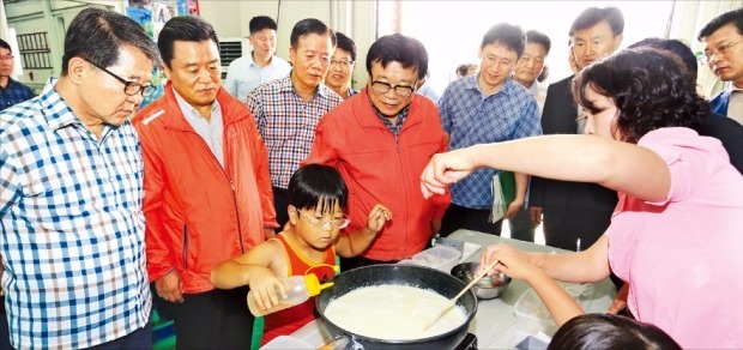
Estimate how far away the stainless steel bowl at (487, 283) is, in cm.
138.4
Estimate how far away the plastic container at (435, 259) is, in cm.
169.1
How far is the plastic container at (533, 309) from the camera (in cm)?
122.9
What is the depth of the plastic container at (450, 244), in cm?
181.9
